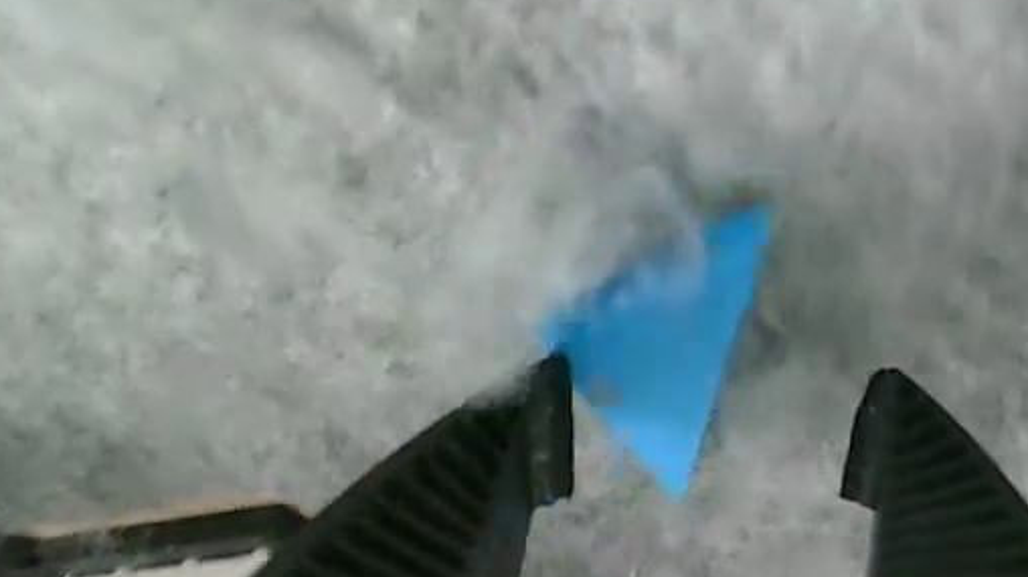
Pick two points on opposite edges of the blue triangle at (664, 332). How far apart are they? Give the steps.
Physical size: about 2.3 cm
Opposite edges: (575, 302), (729, 354)
Size in pixels = sqrt((729 - 575)^2 + (354 - 302)^2) = 163 px
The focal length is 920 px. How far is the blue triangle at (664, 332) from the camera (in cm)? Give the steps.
Depth = focal length * physical size / size in pixels = 920 * 2.3 / 163 = 13.0 cm
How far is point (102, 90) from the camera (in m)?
0.119
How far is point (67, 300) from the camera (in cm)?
14.0
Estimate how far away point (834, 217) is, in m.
0.118
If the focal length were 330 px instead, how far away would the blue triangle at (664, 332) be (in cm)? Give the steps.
Depth = focal length * physical size / size in pixels = 330 * 2.3 / 163 = 4.7 cm
